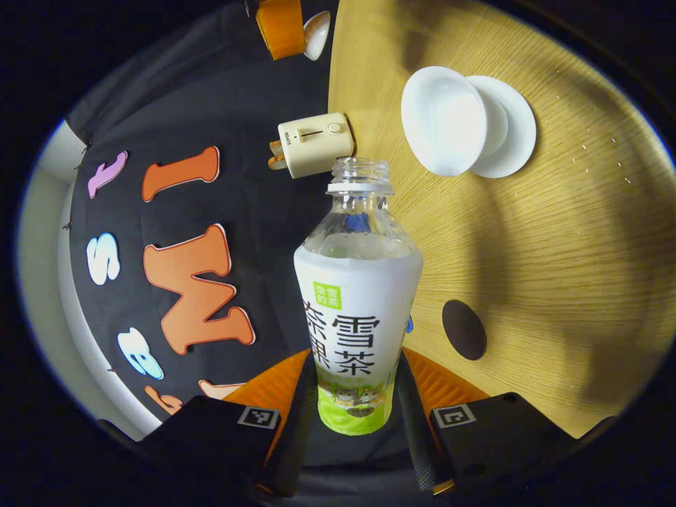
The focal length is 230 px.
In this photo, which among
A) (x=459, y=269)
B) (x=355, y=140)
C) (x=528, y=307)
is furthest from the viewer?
(x=355, y=140)

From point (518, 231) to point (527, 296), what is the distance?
6.3 cm

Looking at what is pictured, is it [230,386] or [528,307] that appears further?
[230,386]

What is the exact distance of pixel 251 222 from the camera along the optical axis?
561 mm

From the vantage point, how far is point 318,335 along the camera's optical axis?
0.10 metres

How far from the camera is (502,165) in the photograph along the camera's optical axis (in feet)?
0.36

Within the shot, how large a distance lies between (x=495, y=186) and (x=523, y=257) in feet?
0.23

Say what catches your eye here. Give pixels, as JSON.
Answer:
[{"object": "water bottle", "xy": [357, 296]}, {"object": "counter", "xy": [572, 267]}, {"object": "cup", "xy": [445, 120]}, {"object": "round dark coaster", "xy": [464, 329]}]

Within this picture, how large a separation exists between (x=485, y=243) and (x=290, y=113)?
73.2cm

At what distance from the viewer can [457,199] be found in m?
0.20

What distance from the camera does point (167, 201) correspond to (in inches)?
19.75

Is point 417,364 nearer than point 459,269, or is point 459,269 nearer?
point 417,364

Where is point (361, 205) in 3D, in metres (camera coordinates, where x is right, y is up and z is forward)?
(0.010, 0.022, 0.091)

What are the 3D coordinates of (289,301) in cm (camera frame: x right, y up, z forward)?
(-12.8, -14.1, 56.3)

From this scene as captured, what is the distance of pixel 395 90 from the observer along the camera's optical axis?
21.4 centimetres

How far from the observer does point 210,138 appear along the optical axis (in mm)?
552

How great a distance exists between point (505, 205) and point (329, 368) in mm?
182

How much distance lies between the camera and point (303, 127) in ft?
1.35
